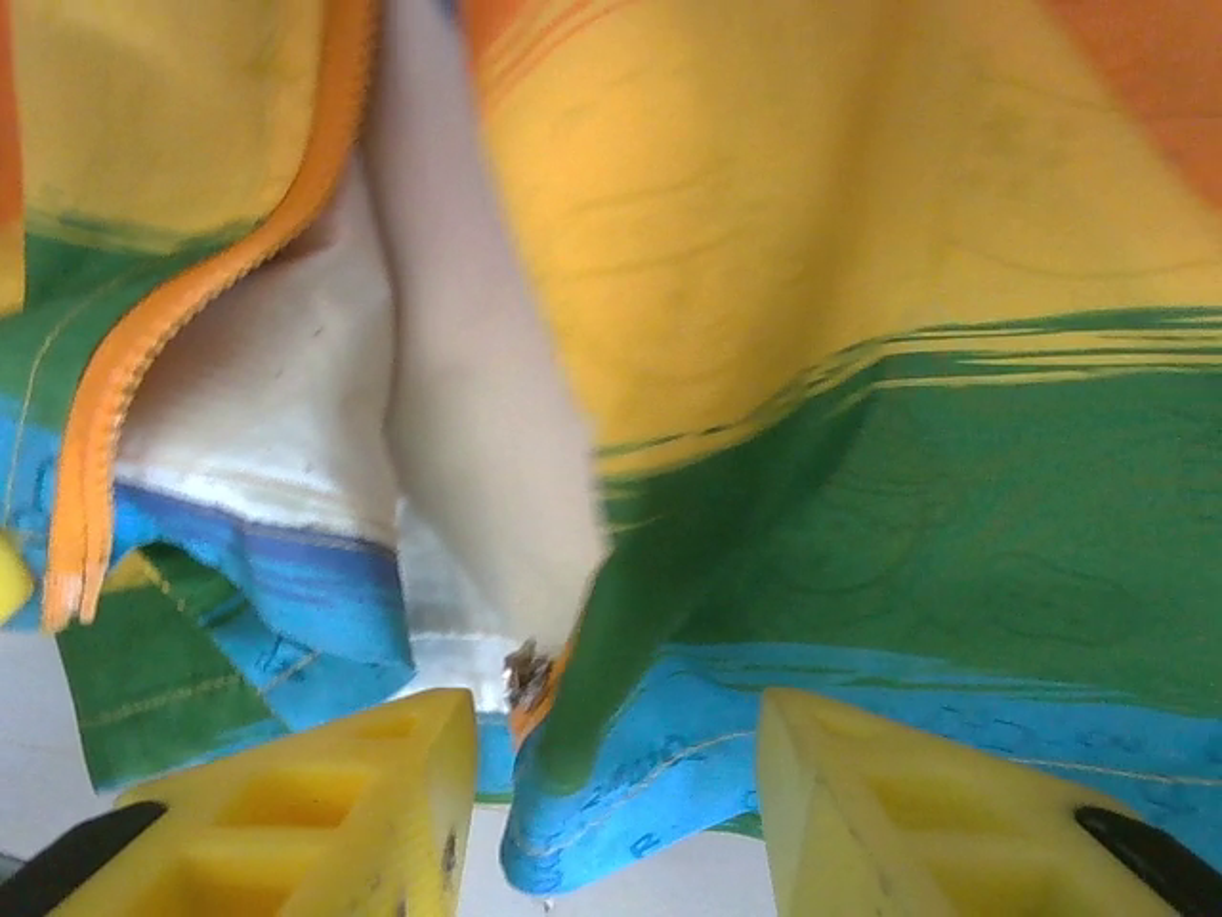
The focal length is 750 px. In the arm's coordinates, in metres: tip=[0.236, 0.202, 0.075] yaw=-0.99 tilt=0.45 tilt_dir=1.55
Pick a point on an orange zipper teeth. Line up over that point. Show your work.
Orange zipper teeth: at (83, 520)
Going straight down, the gripper lands at: (703, 606)
Error right in the picture ≈ -0.101 m
Error up in the picture ≈ 0.014 m
Picture right, in the arm's axes = (cos(yaw), sin(yaw)) = (cos(-0.99), sin(-0.99)) = (0.549, -0.836)
Picture up, in the arm's axes = (-sin(yaw), cos(yaw)) = (0.836, 0.549)
Move = error right × picture right + error up × picture up = -0.101 × (0.549, -0.836) + 0.014 × (0.836, 0.549) = (-0.044, 0.092) m
Goal = tip + move = (0.236, 0.202) + (-0.044, 0.092) = (0.192, 0.294) m
Distance to move = √((-0.044)² + 0.092²) = 0.102 m
Lined up already (within 0.02 m)? 0.102 ≥ 0.02, so no
